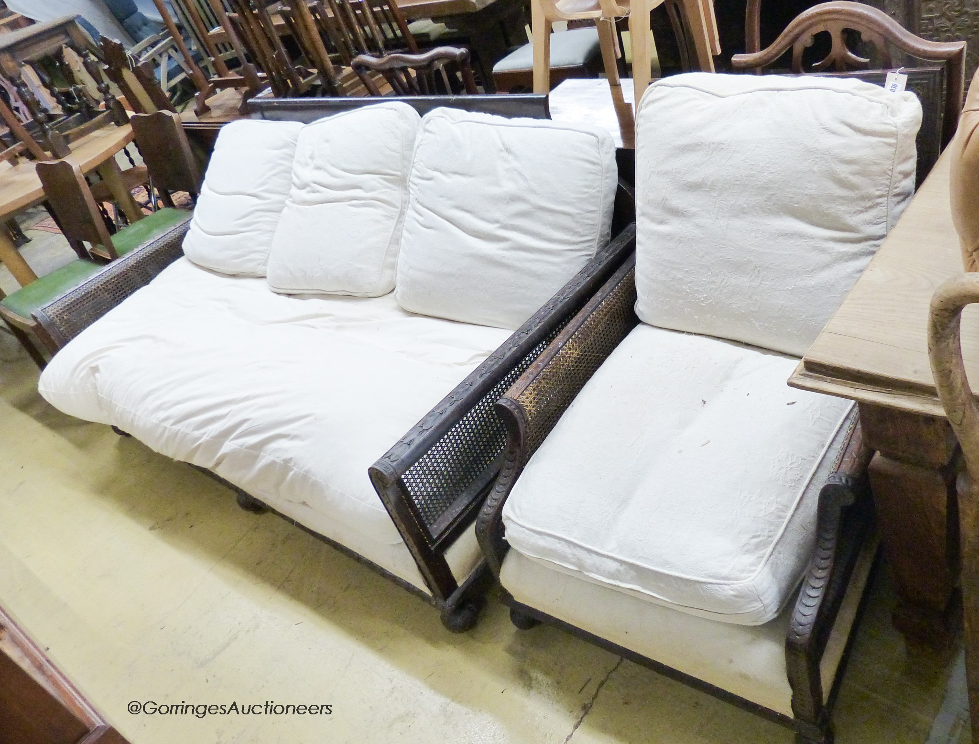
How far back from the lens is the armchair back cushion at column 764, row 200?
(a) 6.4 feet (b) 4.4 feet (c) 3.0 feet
a
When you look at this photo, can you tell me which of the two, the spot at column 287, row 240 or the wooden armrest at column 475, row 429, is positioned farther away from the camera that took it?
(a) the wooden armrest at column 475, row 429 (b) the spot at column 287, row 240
b
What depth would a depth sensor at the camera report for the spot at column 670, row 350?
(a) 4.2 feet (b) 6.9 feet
b
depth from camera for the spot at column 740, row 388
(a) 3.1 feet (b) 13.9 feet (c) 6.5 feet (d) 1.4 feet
c
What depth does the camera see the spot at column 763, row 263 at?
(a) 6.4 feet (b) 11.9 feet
a
